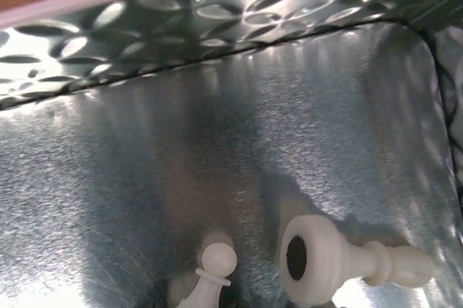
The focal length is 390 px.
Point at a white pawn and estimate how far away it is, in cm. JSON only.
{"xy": [319, 260], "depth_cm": 8.0}
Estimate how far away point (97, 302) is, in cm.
10.1
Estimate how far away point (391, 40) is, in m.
0.090
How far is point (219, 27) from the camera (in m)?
0.072
